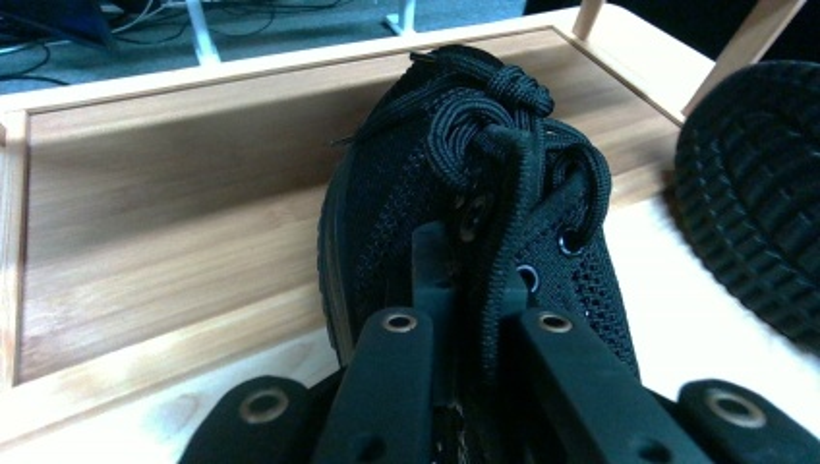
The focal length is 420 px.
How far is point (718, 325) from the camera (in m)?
0.221
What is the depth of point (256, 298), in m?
0.200
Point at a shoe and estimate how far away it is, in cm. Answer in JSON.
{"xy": [747, 159], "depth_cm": 22.6}
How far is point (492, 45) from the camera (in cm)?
37.5
